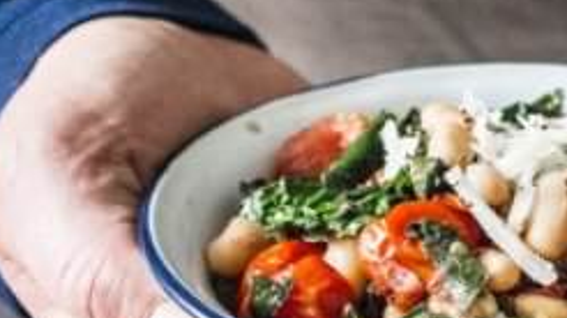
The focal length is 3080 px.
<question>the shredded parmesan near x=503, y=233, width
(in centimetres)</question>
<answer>approximately 0.5 cm</answer>
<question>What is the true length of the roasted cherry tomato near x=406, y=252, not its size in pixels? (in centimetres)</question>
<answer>approximately 2.7 cm</answer>
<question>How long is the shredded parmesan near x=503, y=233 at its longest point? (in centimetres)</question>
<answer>approximately 3.4 cm</answer>
